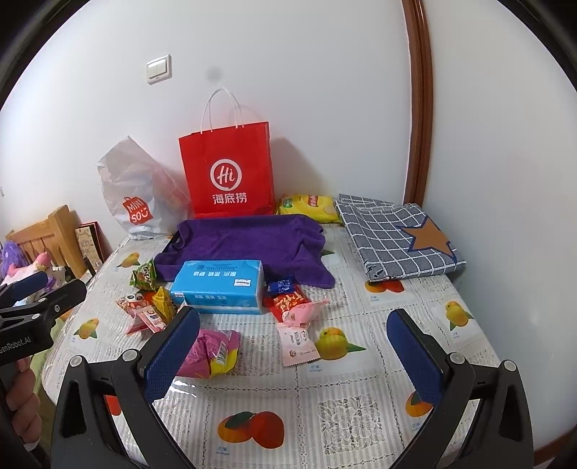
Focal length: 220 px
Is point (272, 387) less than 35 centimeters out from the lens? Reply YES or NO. YES
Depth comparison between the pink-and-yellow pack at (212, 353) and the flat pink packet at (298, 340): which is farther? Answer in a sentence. Of the pair the pink-and-yellow pack at (212, 353) and the flat pink packet at (298, 340), the one farther out is the flat pink packet.
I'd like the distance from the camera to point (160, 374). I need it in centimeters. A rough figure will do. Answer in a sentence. In camera coordinates, point (160, 374) has a depth of 6 centimeters.
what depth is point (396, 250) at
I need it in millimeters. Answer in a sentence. From the viewpoint of this photo, point (396, 250) is 458 millimeters away.
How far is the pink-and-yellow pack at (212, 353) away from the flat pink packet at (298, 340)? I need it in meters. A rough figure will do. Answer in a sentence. Measured point to point, the pink-and-yellow pack at (212, 353) and the flat pink packet at (298, 340) are 0.12 meters apart.
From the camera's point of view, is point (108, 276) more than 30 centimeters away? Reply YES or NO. YES
